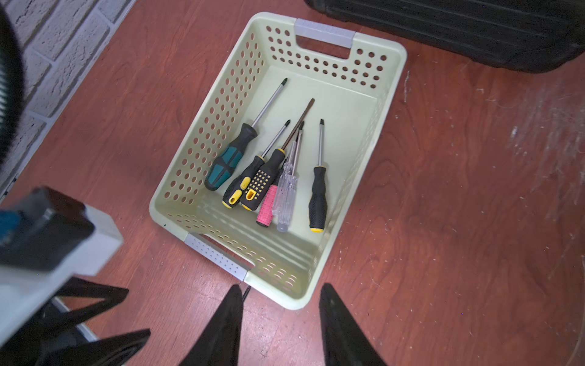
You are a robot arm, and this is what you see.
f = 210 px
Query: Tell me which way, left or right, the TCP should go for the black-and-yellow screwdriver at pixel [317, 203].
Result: right
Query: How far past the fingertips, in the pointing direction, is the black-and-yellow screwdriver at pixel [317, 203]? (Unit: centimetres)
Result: 16.6 cm
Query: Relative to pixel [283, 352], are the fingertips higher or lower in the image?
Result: higher
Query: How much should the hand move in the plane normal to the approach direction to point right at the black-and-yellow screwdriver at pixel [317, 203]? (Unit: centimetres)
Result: 4.2 cm to the right / 5.8 cm down
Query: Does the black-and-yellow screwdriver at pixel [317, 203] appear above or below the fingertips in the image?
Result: above
